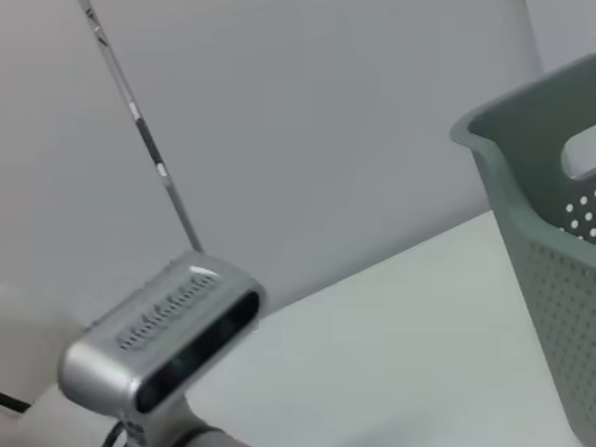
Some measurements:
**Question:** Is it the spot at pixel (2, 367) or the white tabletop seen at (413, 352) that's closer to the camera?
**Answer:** spot at pixel (2, 367)

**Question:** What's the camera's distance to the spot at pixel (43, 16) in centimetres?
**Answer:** 78.5

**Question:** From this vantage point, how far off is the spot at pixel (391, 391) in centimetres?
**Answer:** 66.0

